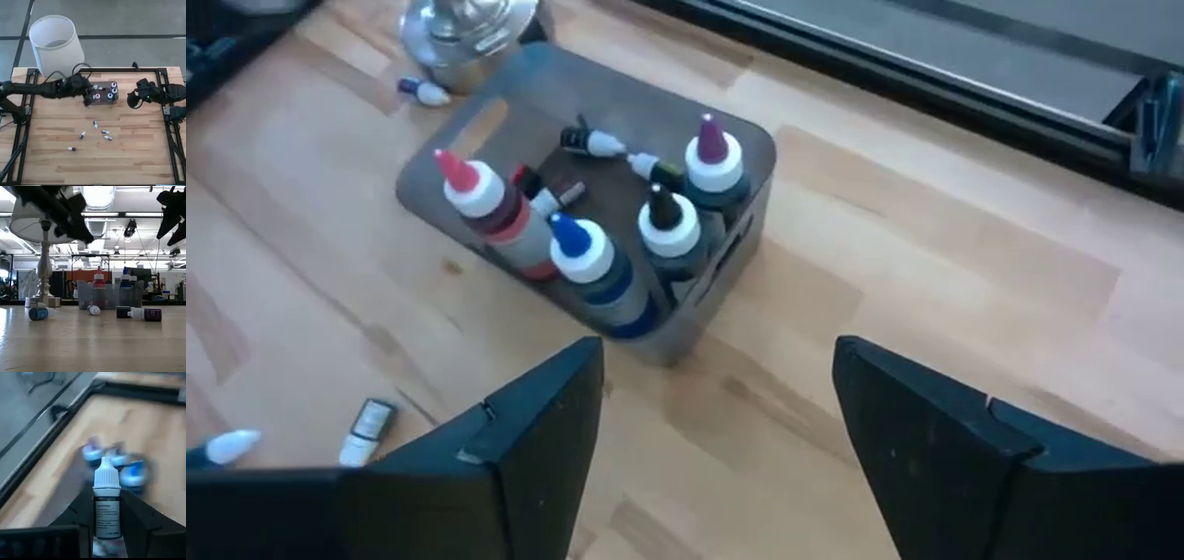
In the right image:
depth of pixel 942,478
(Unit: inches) The camera is 2.9 inches from pixel 942,478.
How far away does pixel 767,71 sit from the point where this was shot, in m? Somewhere near 0.390 meters.
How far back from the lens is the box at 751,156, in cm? Its depth is about 26.2 centimeters.
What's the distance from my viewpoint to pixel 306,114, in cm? Around 45.9 centimeters.
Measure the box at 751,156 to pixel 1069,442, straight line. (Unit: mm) It comes to 215 millimeters.
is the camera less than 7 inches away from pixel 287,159 No.
